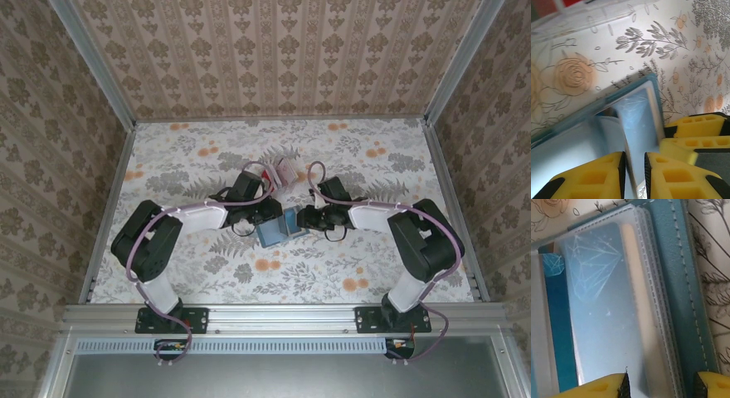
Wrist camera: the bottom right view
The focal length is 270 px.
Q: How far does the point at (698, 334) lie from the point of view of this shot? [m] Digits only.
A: 0.089
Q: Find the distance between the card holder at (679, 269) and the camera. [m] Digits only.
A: 0.088
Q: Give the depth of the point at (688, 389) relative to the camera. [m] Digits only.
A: 0.094
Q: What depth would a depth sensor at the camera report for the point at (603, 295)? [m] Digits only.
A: 0.107
